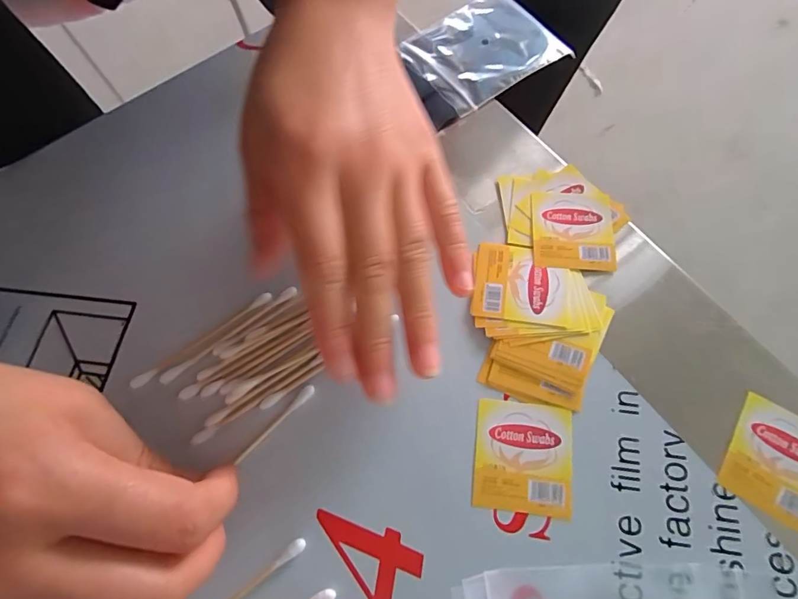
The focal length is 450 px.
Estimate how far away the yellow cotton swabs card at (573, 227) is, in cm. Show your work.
Endpoints: (531, 232), (614, 232)
True size ≈ 4.1 cm
Apparent size = 614 − 531 = 83 px
Distance = focal length × true size ÷ apparent size = 450 × 4.1 ÷ 83 = 22.2 cm
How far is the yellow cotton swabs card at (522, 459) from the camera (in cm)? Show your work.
Endpoints: (522, 402), (522, 513)
True size ≈ 4.5 cm
Apparent size = 513 − 402 = 111 px
Distance = focal length × true size ÷ apparent size = 450 × 4.5 ÷ 111 = 18.2 cm
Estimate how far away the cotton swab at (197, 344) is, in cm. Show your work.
Endpoints: (136, 388), (273, 299)
True size ≈ 7.5 cm
Apparent size = √((273 − 136)² + (388 − 299)²) = 163 px
Distance = focal length × true size ÷ apparent size = 450 × 7.5 ÷ 163 = 20.7 cm
